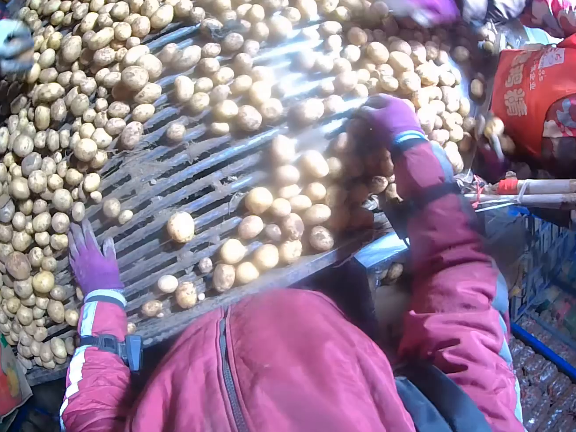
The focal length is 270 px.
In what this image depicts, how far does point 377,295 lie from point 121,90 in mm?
681

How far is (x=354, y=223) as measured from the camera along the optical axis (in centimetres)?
52.0

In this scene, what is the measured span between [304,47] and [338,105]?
0.442 ft

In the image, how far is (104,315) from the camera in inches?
14.20

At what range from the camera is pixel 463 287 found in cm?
24.7

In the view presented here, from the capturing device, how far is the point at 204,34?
15.71 inches

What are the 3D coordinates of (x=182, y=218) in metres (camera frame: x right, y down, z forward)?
(-0.184, 0.004, 0.449)

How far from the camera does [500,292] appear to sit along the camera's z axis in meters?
0.241

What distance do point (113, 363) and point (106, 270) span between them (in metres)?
0.180

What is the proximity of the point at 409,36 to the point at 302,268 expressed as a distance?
0.563m

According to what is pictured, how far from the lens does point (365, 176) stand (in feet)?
1.681

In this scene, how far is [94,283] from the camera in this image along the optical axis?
39.8 centimetres

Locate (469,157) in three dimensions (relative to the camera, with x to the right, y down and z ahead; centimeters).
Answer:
(43.5, -14.5, 53.7)

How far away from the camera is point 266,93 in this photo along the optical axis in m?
0.447

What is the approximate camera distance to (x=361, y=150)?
0.488 metres

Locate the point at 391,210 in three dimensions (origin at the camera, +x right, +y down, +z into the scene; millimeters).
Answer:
(162, -10, 403)

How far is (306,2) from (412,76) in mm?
262

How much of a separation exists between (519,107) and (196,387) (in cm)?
75.5
